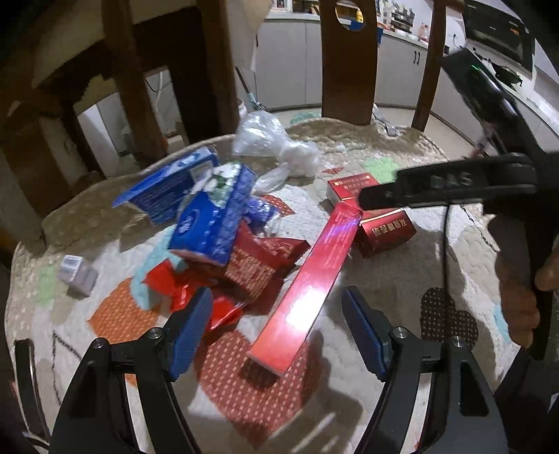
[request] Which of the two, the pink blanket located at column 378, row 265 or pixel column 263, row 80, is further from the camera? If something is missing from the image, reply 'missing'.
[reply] missing
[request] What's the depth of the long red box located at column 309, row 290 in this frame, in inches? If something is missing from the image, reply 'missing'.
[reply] ~5 in
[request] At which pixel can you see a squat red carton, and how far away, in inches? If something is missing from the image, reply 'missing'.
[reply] column 381, row 227, 7 in
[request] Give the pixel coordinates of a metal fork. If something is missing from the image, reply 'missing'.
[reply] missing
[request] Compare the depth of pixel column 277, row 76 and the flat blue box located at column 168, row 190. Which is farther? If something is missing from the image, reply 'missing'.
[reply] pixel column 277, row 76
